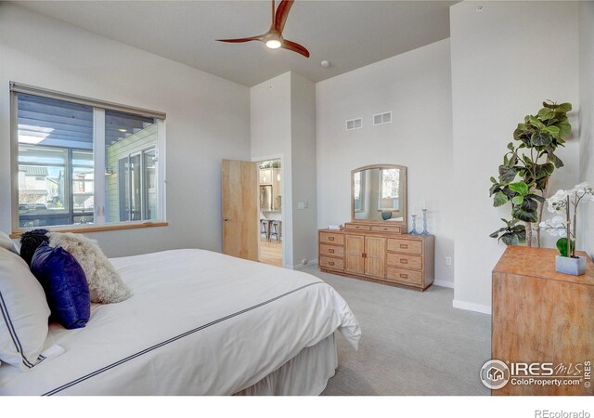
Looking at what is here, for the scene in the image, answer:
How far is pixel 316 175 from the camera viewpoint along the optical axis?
5.21 metres

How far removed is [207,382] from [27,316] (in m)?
0.69

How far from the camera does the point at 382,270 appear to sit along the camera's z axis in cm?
387

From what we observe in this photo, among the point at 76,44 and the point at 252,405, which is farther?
the point at 76,44

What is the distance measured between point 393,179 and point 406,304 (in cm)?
191

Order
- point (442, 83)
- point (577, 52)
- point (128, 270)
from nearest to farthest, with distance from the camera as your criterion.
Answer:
point (128, 270)
point (577, 52)
point (442, 83)

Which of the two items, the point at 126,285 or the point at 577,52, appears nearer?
the point at 126,285

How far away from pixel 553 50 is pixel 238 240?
463 cm

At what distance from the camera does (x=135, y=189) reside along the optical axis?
397 centimetres

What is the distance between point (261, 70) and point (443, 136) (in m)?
3.05

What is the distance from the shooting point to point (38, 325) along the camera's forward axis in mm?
998

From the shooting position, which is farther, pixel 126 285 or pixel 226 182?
pixel 226 182

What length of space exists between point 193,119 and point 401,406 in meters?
4.55

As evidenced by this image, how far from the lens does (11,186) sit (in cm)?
294

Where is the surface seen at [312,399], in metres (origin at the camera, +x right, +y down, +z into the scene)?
(0.06, 0.77, 1.10)

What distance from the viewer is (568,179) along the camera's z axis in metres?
2.51

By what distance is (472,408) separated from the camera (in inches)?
43.6

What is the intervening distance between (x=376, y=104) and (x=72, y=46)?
13.6ft

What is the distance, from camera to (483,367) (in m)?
1.88

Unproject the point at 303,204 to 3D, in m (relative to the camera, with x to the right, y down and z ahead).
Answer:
(0.13, -0.08, 4.94)

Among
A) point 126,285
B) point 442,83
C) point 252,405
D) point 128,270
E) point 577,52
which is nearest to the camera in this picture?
point 252,405

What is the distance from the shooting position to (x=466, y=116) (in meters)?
2.96

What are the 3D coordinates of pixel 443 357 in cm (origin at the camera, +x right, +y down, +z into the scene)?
(111, 113, 208)
